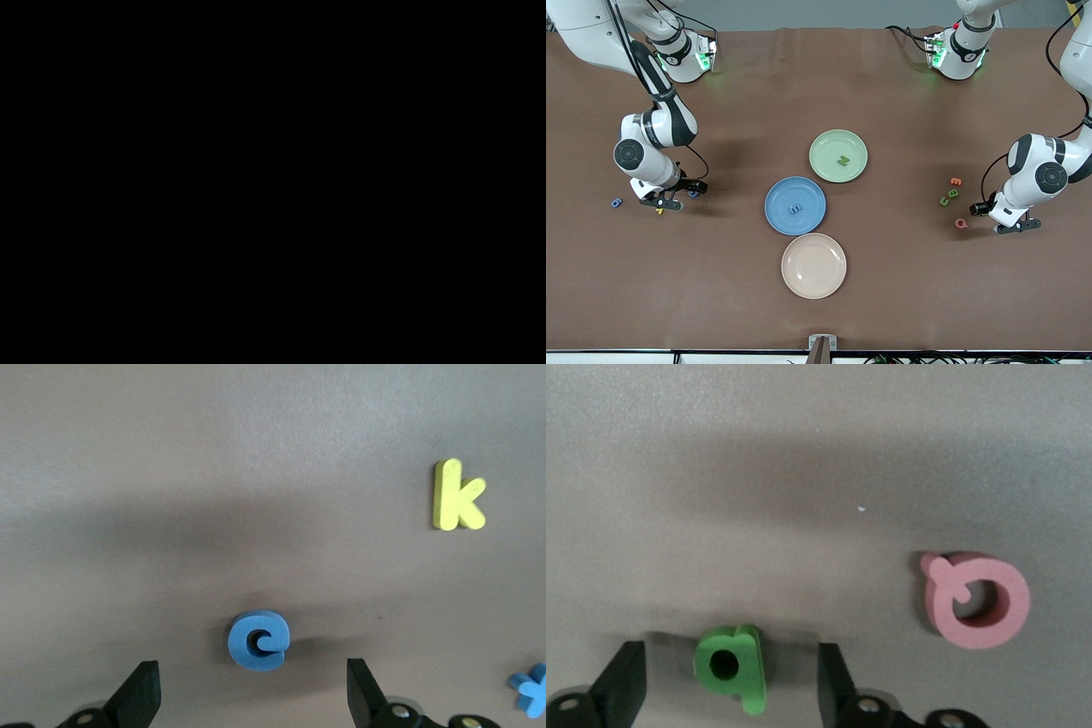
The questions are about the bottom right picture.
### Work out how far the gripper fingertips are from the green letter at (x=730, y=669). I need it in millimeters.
7mm

